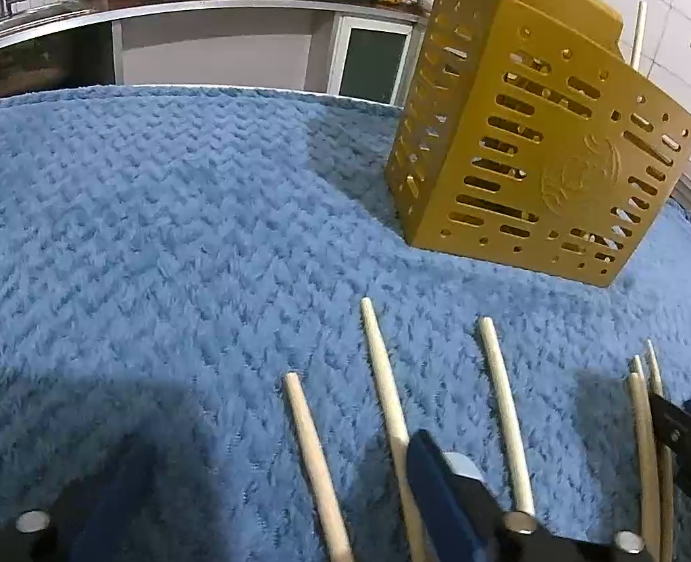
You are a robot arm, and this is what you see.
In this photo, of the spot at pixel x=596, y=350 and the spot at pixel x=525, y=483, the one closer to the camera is the spot at pixel x=525, y=483.
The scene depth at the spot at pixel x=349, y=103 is 325mm.
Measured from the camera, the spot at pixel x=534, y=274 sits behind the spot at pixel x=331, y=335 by 68mm.
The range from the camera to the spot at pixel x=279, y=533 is 101mm.
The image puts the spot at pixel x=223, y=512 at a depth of 101mm.
